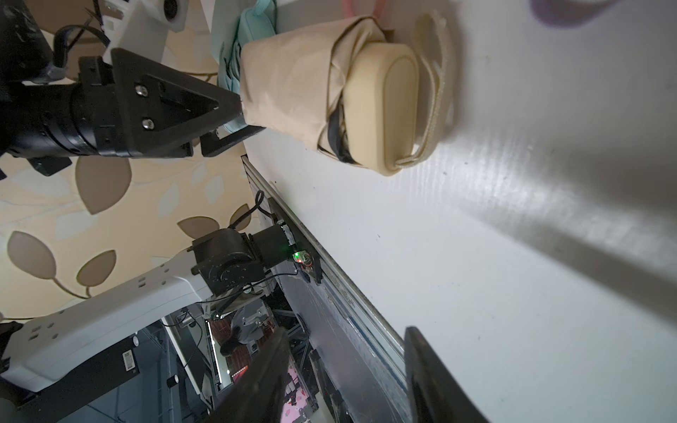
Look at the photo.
| depth reading for the spot at pixel (404, 277) | 0.175 m. |
| relative depth the spot at pixel (206, 245) wrt the spot at pixel (573, 379) | 0.277 m. |
| the spot at pixel (510, 399) z-depth | 0.136 m. |
| closer one (the spot at pixel (105, 244), the spot at pixel (265, 369)) | The spot at pixel (265, 369). |
| straight-line distance the spot at pixel (105, 244) to the spot at pixel (404, 277) | 0.726 m. |
| the spot at pixel (566, 251) z-depth | 0.088 m. |
